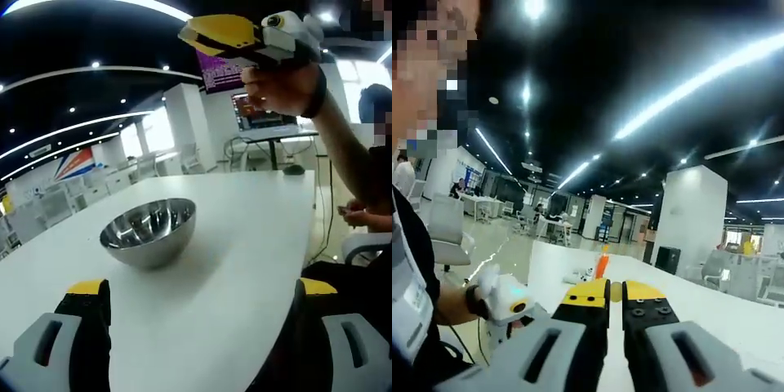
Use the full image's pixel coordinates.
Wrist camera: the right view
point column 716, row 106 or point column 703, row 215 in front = point column 716, row 106
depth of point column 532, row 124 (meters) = 3.5
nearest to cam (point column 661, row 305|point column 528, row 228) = point column 661, row 305
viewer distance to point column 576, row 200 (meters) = 6.6
